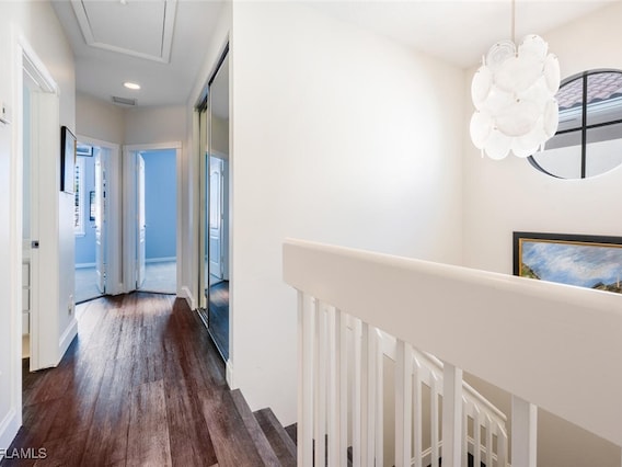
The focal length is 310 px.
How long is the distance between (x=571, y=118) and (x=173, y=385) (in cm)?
367

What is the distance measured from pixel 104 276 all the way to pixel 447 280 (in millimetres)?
4858

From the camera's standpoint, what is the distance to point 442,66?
2.97 meters

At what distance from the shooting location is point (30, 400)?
74.7 inches

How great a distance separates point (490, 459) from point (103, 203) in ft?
15.7

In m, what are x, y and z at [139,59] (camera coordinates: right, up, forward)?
(-1.66, 1.69, 3.03)

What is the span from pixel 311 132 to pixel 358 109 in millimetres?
509

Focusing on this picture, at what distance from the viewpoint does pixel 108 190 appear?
4.14m

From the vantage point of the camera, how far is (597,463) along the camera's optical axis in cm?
208

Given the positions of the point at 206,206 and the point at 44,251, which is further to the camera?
the point at 206,206

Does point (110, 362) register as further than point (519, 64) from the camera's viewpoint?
Yes

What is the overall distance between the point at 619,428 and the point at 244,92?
2160 mm

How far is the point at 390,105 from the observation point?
8.61 ft

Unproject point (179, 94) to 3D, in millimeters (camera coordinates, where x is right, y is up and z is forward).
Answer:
(-1632, 1724, 3867)

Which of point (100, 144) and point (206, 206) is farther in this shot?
point (100, 144)

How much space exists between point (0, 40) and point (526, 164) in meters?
3.63

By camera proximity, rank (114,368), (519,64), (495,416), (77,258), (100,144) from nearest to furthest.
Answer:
(519,64), (495,416), (114,368), (100,144), (77,258)

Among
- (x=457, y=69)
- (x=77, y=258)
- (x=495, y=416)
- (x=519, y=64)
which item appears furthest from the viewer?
(x=77, y=258)

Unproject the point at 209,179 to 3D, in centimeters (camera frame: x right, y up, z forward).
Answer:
(-95, 51, 293)

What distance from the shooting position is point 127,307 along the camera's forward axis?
3.74m

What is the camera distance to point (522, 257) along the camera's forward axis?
270 cm

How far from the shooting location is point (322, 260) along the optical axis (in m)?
0.72

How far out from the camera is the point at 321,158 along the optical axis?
227cm
